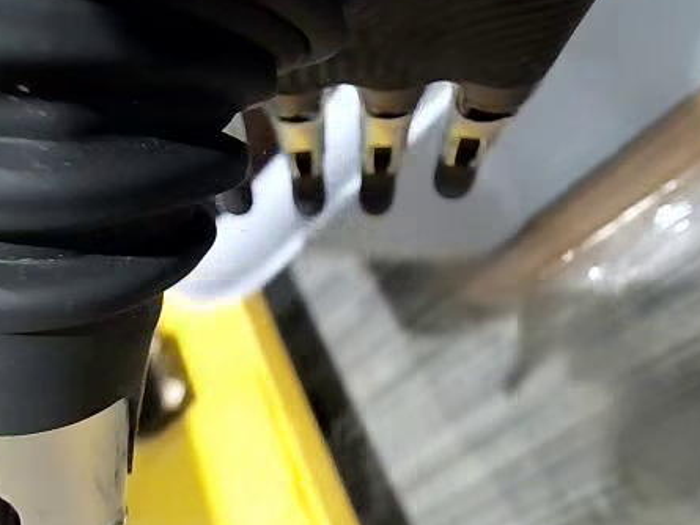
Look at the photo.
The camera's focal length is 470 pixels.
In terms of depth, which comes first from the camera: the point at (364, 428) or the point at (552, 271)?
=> point at (552, 271)
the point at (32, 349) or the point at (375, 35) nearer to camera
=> point at (32, 349)
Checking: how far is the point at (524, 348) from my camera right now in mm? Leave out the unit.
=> 611
